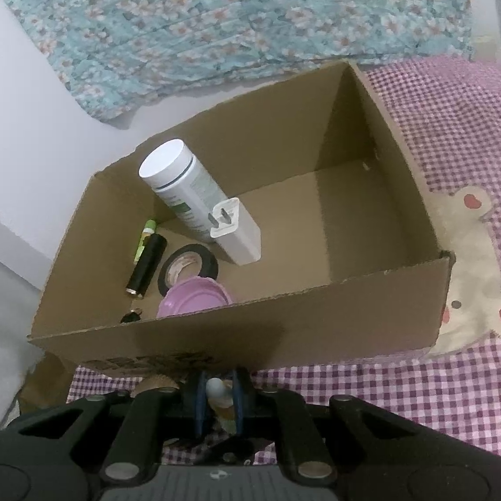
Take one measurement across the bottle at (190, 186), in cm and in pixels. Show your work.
Actual size ≈ 4.8 cm
Edges: (169, 207), (207, 172)
Size in pixels = √((207 - 169)² + (207 - 172)²) = 52 px
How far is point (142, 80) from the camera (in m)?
0.866
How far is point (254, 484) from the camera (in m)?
0.053
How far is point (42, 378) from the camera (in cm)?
107.8
